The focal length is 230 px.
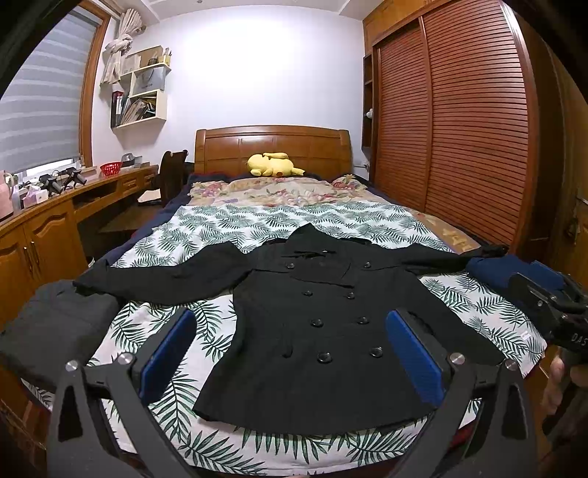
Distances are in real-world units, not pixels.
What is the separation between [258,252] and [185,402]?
477mm

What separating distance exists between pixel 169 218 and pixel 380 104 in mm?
1767

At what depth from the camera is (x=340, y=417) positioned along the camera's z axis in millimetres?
216

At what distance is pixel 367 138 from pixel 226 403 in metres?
2.302

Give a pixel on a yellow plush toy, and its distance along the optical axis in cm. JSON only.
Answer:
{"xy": [274, 164], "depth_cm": 175.9}

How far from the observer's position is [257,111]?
1820mm

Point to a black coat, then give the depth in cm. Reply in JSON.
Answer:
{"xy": [315, 327], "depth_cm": 39.7}

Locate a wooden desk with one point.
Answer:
(44,220)

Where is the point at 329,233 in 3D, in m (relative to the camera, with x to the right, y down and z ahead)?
(0.137, -0.041, 0.826)

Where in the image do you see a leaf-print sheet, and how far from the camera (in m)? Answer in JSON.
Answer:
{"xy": [294, 216], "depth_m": 1.057}

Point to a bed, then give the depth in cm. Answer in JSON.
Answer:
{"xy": [473, 239], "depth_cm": 68.9}

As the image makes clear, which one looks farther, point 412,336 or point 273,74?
point 273,74

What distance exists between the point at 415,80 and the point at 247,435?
173.6 centimetres

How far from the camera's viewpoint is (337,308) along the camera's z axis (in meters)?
0.450

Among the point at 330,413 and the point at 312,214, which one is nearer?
the point at 330,413

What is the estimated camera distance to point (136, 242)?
72.7cm

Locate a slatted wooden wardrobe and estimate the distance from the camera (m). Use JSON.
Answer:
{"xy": [459, 128], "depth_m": 0.778}

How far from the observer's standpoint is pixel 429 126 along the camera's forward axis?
997 millimetres

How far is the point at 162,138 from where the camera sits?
1.757m

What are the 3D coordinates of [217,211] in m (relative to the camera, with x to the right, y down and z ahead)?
(-0.364, -0.159, 1.039)

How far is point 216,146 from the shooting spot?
181.7 cm

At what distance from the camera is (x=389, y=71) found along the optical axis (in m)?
1.254

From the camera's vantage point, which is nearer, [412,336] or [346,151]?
[412,336]
